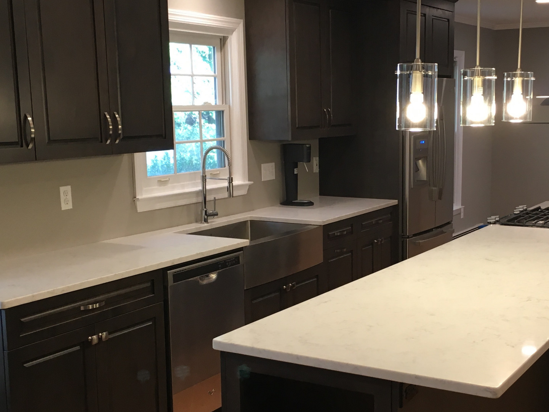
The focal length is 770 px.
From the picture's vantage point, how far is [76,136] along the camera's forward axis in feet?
11.3

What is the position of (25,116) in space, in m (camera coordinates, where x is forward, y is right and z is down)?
(3.20, -0.99, -0.36)

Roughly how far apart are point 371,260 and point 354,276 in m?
0.28

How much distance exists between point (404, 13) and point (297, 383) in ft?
12.5

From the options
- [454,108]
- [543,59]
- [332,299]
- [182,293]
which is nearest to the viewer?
[332,299]

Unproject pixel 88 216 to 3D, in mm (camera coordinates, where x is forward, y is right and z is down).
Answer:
(3905, -914, 56)

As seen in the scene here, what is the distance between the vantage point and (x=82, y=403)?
3.07 meters

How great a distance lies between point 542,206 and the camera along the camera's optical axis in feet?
16.8

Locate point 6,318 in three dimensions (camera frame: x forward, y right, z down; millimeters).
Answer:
(2755, -931, 393)

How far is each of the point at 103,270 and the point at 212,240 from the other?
80 centimetres

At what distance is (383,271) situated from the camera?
3110 mm

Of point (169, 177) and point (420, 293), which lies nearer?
point (420, 293)

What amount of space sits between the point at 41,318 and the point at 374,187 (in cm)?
326

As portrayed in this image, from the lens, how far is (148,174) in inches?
170

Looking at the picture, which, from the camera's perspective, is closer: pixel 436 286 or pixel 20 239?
pixel 436 286

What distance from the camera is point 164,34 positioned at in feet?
12.8

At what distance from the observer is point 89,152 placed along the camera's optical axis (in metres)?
3.51

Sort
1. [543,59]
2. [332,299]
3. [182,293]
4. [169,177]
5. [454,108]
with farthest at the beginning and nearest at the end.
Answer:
[543,59] > [454,108] > [169,177] > [182,293] > [332,299]

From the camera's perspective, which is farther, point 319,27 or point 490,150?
point 490,150

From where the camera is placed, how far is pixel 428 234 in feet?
19.4

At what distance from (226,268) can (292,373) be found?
172cm

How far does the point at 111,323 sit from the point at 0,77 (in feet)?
3.45

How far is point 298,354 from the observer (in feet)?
6.65
